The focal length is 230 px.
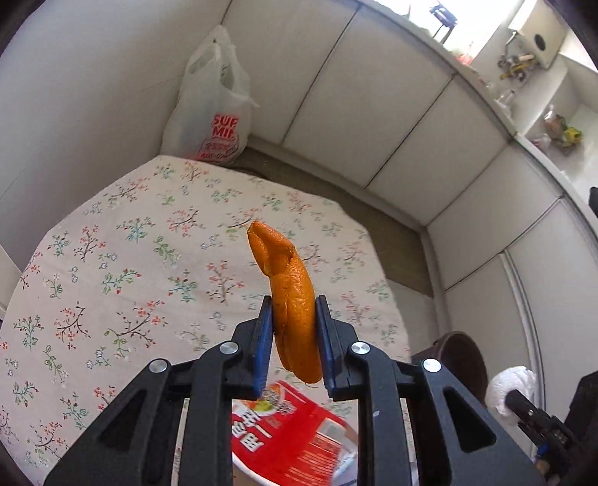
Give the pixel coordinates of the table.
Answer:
[108, 261]

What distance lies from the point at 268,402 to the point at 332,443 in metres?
0.066

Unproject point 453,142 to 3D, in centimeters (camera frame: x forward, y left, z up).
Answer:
(72.6, -61.7, 40.3)

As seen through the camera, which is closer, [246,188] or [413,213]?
[246,188]

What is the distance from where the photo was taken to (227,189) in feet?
1.247

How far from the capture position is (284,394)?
0.536ft

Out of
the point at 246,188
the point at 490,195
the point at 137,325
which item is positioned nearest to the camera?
the point at 137,325

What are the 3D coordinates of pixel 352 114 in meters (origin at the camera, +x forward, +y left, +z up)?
(0.739, -0.194, 0.463)

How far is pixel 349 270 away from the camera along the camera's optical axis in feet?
1.294

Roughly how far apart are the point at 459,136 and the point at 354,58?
1.656ft

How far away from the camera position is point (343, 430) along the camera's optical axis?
0.152 metres

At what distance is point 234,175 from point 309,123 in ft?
1.724

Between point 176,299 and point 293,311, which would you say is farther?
point 176,299

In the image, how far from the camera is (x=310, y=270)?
0.356 meters

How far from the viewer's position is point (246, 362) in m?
0.071

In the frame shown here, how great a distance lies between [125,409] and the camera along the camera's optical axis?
39mm

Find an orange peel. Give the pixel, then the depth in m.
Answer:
[294,299], 0.103 m

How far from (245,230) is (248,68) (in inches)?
26.09

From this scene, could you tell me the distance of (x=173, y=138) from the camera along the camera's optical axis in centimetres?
60.4
